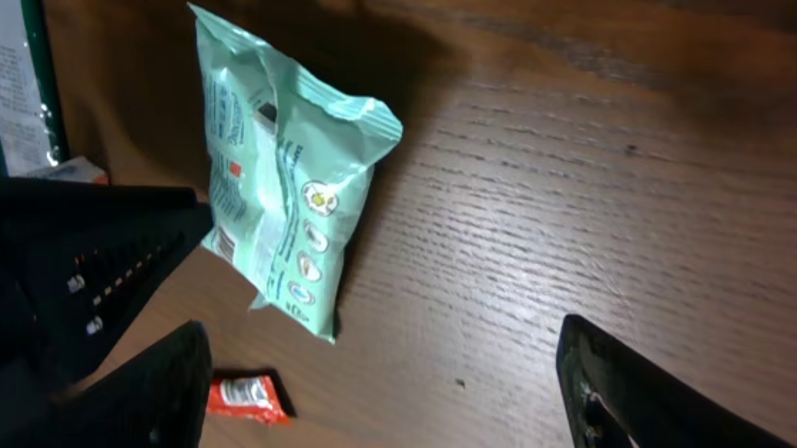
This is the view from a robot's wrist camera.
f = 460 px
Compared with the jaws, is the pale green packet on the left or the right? My answer: left.
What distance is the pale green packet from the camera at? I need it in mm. The pale green packet sits about 146 mm away.
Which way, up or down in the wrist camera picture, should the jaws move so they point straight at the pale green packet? Direction: up.
